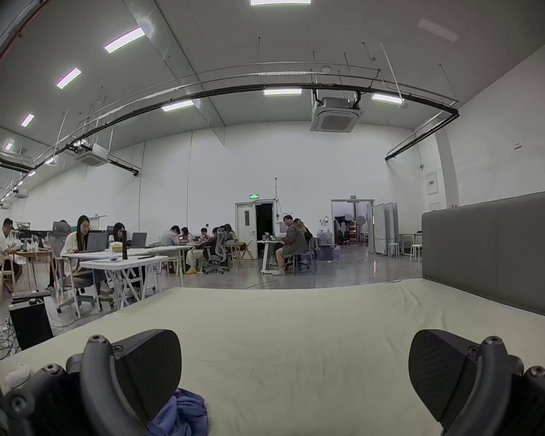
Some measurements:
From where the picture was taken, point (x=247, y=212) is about 24.4 ft away.
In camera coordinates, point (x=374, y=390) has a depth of 1.1 ft.
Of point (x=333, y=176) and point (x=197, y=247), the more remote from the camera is point (x=333, y=176).
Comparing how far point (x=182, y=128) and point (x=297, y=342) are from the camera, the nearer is point (x=297, y=342).
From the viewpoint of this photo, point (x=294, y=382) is 1.3 ft away.
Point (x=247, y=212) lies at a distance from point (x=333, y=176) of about 11.4 ft.
